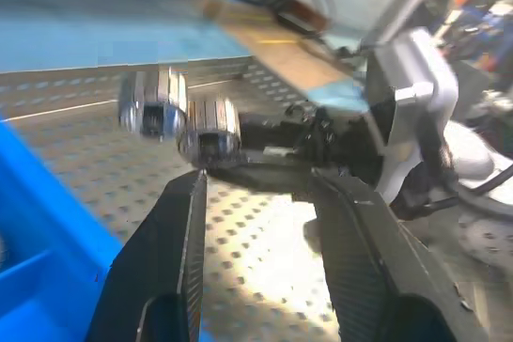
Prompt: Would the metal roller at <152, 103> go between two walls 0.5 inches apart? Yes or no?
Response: No

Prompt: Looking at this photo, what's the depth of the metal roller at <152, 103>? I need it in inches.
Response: 6.7 inches

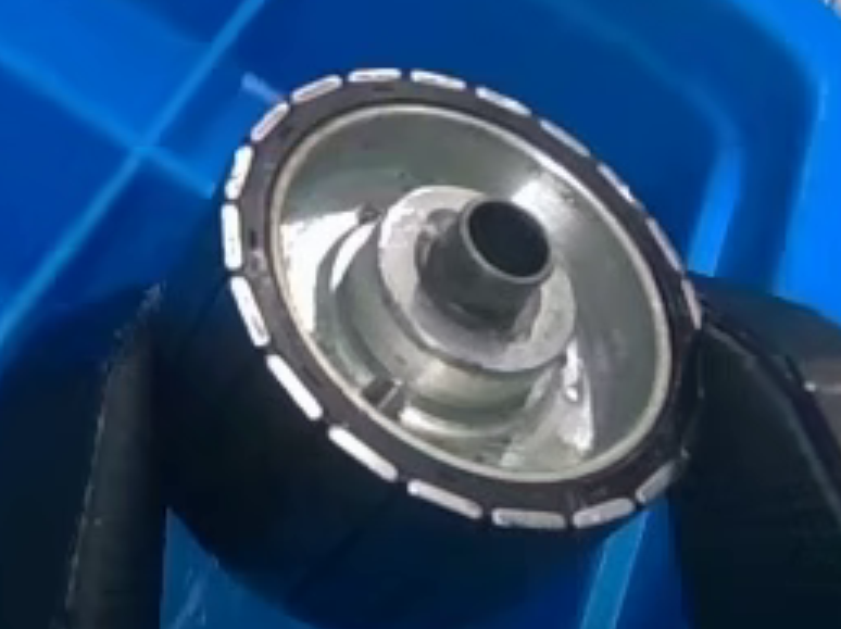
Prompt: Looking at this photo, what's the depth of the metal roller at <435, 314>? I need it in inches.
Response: 3.4 inches

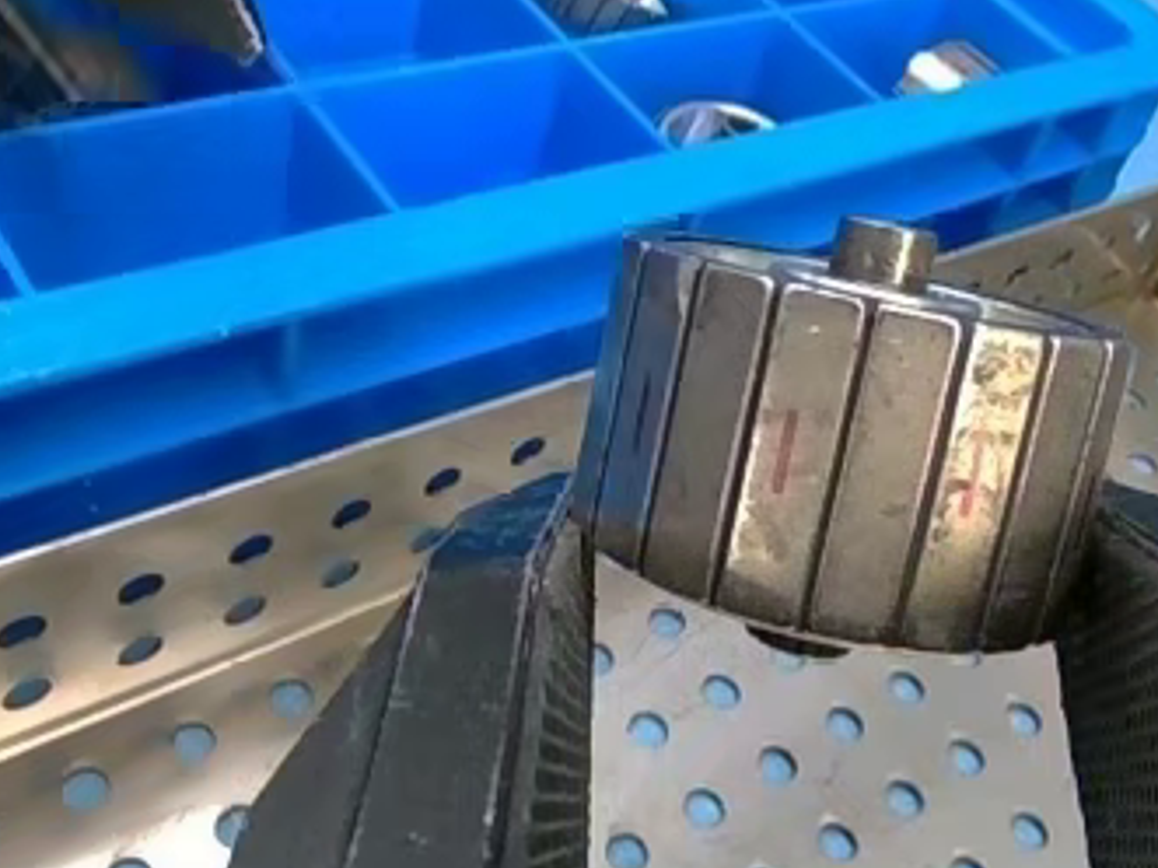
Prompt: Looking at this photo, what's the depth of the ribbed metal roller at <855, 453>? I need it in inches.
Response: 3.3 inches

